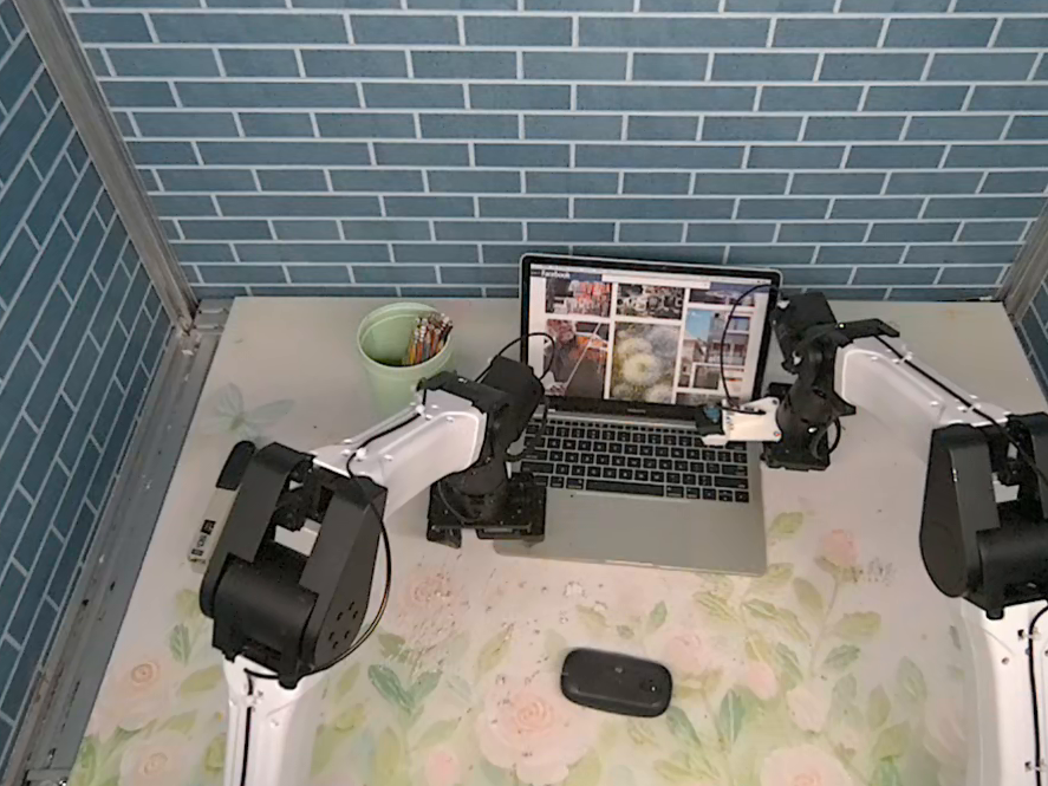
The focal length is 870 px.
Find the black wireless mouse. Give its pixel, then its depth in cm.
(594, 679), 87.2 cm
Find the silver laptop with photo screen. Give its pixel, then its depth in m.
(626, 359), 1.064 m
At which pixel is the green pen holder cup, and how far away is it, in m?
(399, 345), 1.044 m
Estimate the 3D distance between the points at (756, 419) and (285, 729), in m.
0.59
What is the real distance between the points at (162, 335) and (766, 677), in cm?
93.3
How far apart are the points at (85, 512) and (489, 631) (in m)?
0.51
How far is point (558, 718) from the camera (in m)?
0.87
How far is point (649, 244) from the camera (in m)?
1.19
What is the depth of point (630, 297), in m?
1.02
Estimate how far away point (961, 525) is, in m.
0.62
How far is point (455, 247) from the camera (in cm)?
119.2
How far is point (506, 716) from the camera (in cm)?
86.8
